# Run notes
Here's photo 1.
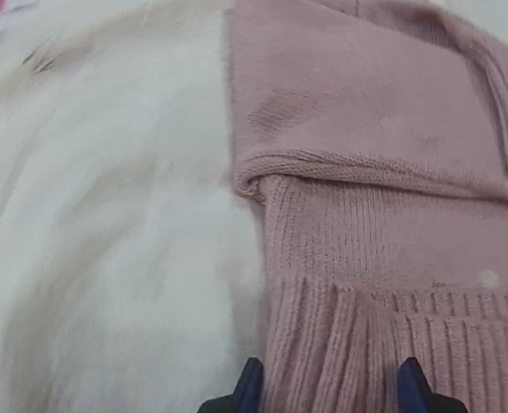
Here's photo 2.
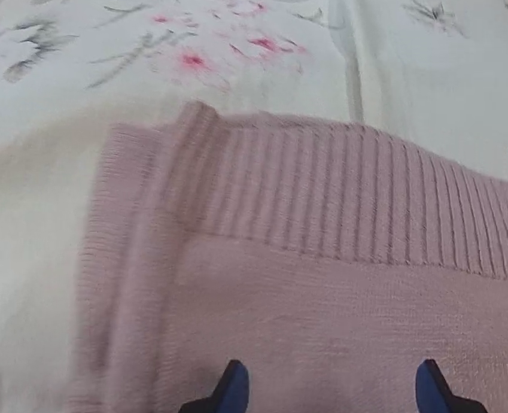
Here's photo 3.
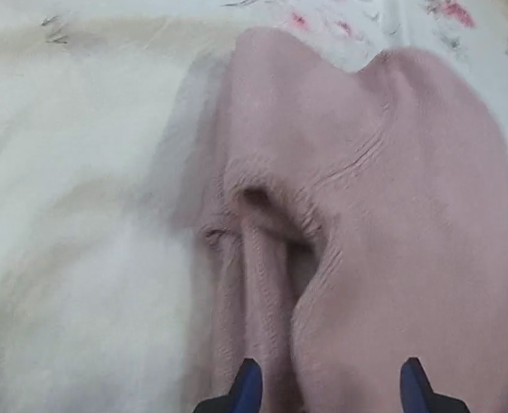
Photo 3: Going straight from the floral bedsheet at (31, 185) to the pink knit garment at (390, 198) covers 17.2 centimetres.
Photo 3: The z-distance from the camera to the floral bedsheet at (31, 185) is 14.8 centimetres.
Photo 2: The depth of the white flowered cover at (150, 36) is 28.3 centimetres.
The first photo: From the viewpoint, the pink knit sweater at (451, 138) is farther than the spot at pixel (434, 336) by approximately 5.8 centimetres.
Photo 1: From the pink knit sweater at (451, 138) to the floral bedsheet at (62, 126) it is 21.8 centimetres.
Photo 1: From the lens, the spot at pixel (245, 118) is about 18.6 centimetres away.
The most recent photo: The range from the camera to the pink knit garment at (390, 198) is 17.1 centimetres.
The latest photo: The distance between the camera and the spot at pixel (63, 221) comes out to 14.8 centimetres.
